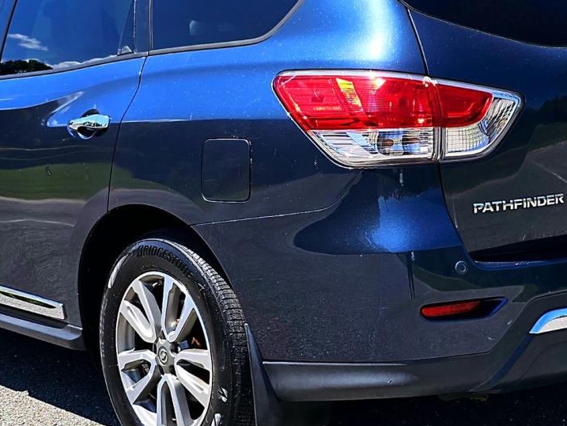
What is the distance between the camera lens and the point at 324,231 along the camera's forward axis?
3111 mm

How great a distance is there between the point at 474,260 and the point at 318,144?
1.78 feet

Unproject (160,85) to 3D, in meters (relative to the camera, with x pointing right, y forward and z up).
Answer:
(-0.41, 3.61, 0.42)

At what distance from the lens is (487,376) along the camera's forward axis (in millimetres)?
3128

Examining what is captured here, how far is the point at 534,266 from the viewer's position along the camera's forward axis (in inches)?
123

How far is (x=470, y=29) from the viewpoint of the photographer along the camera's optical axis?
3134 millimetres

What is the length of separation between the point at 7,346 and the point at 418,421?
226 cm

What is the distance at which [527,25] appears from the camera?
128 inches

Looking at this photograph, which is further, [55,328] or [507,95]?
[55,328]

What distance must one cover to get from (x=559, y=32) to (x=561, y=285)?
759 millimetres

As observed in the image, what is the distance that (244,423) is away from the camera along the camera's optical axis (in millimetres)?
3430

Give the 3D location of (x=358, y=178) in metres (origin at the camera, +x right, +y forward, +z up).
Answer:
(0.21, 3.04, 0.10)

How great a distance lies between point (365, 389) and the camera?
3.16 meters

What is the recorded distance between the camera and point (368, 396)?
3.16 meters

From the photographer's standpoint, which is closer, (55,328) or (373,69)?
(373,69)

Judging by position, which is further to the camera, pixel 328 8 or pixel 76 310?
pixel 76 310

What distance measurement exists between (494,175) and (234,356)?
95 centimetres

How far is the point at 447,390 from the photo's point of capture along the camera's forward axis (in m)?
3.13

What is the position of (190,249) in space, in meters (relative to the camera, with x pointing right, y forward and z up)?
(-0.29, 3.49, -0.12)

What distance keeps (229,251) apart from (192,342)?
44cm

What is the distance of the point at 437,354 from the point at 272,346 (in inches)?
19.7
